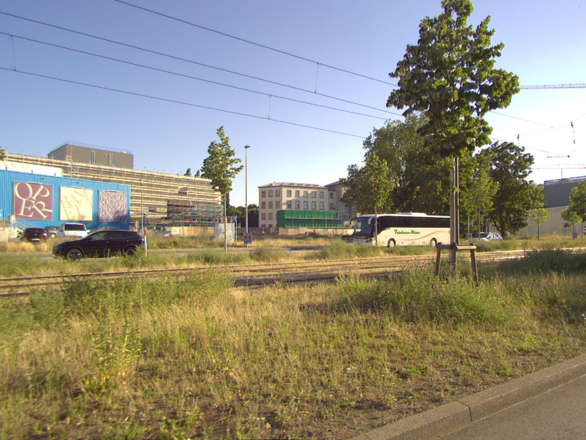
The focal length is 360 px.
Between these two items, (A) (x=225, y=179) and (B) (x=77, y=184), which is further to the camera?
(B) (x=77, y=184)

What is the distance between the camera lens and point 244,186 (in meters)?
31.9

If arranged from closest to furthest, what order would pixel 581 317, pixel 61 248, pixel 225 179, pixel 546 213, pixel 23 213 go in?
1. pixel 581 317
2. pixel 225 179
3. pixel 61 248
4. pixel 23 213
5. pixel 546 213

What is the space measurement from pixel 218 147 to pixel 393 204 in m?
47.6

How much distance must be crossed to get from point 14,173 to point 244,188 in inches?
1229

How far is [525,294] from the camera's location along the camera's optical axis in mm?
7188

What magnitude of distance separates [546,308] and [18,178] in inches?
2071

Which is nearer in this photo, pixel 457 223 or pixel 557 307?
pixel 557 307

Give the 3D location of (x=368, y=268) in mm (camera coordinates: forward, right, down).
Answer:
(12379, 2549, 1593)

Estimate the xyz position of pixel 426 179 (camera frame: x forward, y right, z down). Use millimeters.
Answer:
(45604, 16492, -4825)

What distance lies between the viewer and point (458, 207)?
49.7 meters

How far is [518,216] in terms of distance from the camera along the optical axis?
2383 inches

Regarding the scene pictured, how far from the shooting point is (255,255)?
1606 centimetres

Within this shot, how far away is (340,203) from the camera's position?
7037cm

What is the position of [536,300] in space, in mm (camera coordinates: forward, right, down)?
(6618, 4302, 1364)

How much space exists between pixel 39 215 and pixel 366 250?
4395cm

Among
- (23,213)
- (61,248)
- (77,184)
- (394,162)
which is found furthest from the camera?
(394,162)

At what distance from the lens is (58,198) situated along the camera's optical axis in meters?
46.2

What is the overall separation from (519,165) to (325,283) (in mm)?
64565

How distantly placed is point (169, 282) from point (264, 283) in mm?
3455

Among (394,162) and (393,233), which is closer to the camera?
(393,233)

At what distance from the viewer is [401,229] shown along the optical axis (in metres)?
35.9

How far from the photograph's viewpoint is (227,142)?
17292mm
